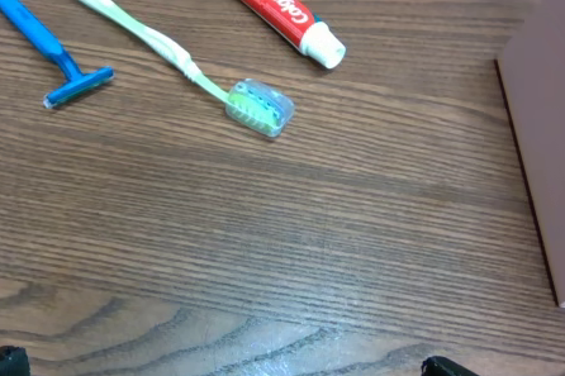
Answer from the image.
To narrow the gap between the blue razor at x=81, y=81 and the toothpaste tube at x=317, y=46 by nudging only the toothpaste tube at x=317, y=46, which side of the toothpaste tube at x=317, y=46 do you touch, right or left, in the camera's view?
right
If you cropped inward from the right edge of this photo, which would be cut off first, the toothpaste tube at x=317, y=46 or the blue razor at x=81, y=81?
the toothpaste tube
